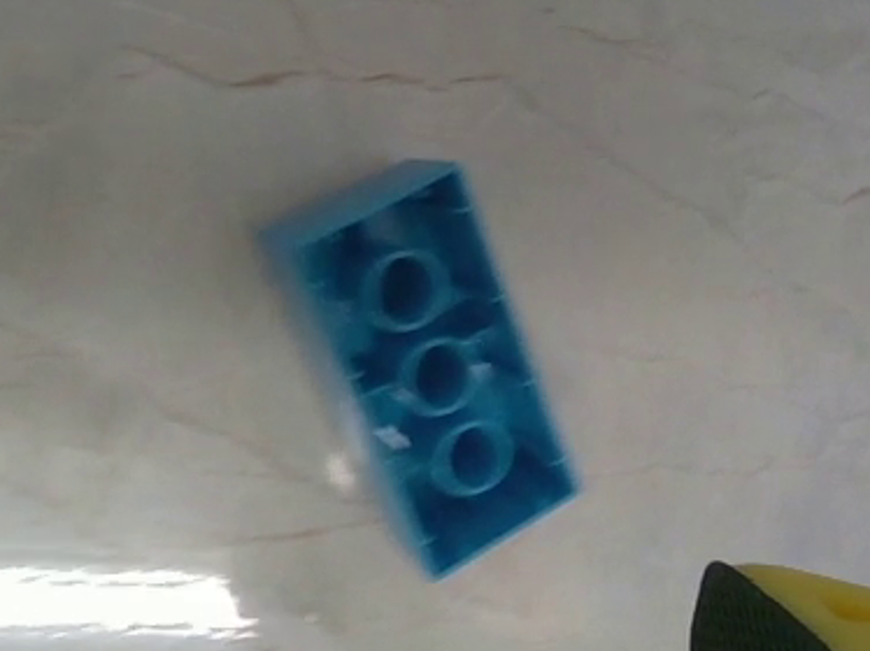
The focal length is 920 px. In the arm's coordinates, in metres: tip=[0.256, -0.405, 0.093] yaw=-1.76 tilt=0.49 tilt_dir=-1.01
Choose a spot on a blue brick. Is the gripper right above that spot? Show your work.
Blue brick: pixel (387, 273)
Spot straight below the gripper: (174, 426)
Offset right in the picture ≈ 0.031 m
Offset up in the picture ≈ 0.027 m
Picture right, in the arm's axes = (cos(yaw), sin(yaw)) = (cos(-1.76), sin(-1.76)) = (-0.188, -0.982)
Picture up, in the arm's axes = (-sin(yaw), cos(yaw)) = (0.982, -0.188)
Move = offset right × picture right + offset up × picture up = 0.031 × (-0.188, -0.982) + 0.027 × (0.982, -0.188) = (0.021, -0.036) m
New position = tip + move = (0.256, -0.405) + (0.021, -0.036) = (0.277, -0.441) m
Distance to move = √(0.021² + (-0.036)²) = 0.042 m
Lined up (within 0.02 m)? 0.042 ≥ 0.02, so no
